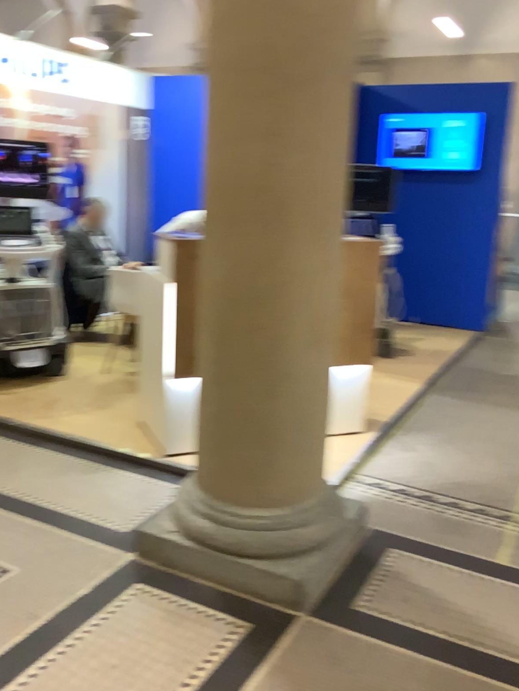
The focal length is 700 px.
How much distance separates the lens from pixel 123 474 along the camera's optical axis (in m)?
3.46

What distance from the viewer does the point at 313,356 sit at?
2527mm

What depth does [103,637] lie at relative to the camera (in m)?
2.26

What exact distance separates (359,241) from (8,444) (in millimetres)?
2160

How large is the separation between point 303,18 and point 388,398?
2.55m

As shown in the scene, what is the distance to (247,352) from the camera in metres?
2.47

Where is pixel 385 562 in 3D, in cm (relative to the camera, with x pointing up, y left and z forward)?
(-86, -50, 278)

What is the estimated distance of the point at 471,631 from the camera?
2.37 metres

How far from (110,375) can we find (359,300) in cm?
197

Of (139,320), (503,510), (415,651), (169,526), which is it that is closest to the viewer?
(415,651)

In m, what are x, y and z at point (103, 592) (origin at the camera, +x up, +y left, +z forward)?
(-0.87, 0.55, 2.49)

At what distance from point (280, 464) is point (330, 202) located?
961mm

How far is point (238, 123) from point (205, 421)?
1082 mm

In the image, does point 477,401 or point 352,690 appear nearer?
point 352,690

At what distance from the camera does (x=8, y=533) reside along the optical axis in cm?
286

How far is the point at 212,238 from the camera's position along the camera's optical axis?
248 cm

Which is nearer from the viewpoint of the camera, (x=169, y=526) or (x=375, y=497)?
(x=169, y=526)

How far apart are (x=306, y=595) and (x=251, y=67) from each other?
5.96 feet

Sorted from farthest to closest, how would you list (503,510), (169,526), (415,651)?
(503,510) → (169,526) → (415,651)

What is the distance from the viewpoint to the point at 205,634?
90.5 inches

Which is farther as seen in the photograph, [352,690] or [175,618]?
[175,618]

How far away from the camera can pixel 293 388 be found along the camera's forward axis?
2508 millimetres

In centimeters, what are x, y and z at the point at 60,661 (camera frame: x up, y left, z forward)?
(-95, 60, 215)
